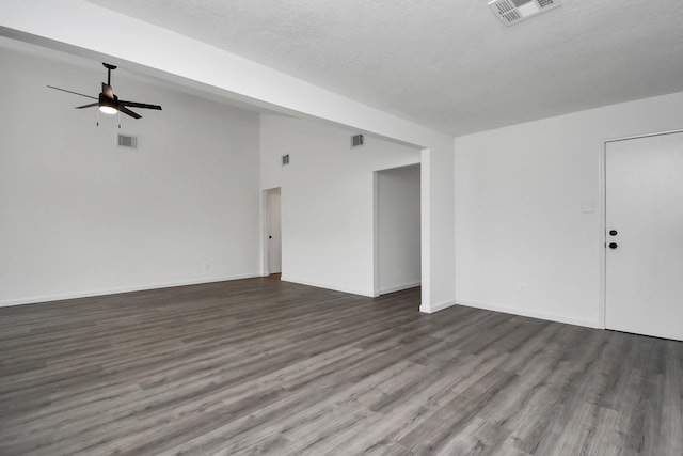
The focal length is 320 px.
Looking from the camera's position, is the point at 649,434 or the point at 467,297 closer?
the point at 649,434

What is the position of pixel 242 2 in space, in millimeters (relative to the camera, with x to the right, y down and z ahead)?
(-631, -1439, 2076)

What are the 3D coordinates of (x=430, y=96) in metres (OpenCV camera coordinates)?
(0.99, -1.45, 3.60)

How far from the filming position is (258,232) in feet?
27.8

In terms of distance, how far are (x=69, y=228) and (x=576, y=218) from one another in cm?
800

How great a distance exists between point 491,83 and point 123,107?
482cm

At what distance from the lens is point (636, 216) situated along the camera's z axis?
148 inches

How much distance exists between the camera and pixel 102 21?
2090 mm

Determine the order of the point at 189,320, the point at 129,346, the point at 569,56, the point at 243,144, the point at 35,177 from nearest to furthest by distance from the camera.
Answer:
the point at 569,56
the point at 129,346
the point at 189,320
the point at 35,177
the point at 243,144

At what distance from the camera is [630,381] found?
8.71ft

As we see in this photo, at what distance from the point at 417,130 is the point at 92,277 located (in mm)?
6283

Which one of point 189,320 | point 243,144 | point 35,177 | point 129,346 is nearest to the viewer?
point 129,346

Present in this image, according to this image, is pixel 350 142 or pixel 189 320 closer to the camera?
pixel 189 320

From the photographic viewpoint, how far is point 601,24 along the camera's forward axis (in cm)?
227

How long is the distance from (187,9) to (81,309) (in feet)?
16.5

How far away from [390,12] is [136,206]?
631 cm

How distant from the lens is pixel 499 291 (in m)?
4.80

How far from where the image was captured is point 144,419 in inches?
86.4

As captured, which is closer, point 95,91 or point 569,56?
point 569,56

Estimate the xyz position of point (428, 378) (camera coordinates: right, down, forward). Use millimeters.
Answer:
(731, 1264, 2730)

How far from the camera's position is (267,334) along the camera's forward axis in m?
3.89

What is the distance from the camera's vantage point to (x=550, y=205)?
431cm

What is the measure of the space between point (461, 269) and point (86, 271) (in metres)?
6.63
